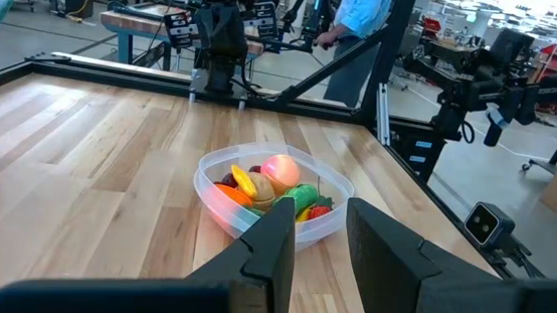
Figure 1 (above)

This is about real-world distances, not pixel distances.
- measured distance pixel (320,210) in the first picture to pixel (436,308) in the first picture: 0.33 m
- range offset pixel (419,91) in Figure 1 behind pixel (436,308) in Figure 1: 4.04 m
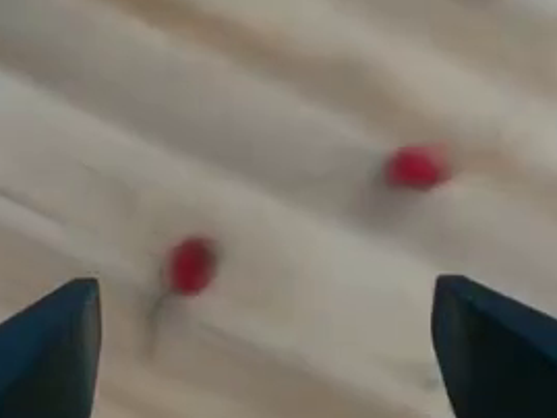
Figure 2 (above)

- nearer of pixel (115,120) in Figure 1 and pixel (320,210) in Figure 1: pixel (320,210) in Figure 1
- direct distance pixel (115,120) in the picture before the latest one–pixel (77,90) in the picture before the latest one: 0.16 m
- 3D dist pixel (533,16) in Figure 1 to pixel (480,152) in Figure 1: 2.18 m
